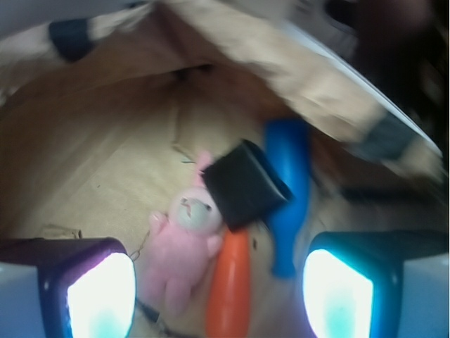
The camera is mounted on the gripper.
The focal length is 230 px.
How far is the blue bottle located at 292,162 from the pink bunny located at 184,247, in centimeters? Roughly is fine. About 9 centimeters.
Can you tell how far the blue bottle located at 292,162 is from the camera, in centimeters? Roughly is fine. About 16 centimeters.
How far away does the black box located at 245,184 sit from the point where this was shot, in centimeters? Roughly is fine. About 14 centimeters.
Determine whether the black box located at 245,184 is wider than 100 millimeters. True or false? False.
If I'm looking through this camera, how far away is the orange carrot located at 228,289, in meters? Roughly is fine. About 0.15 meters.
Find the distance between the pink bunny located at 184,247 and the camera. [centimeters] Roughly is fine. About 14 centimeters.
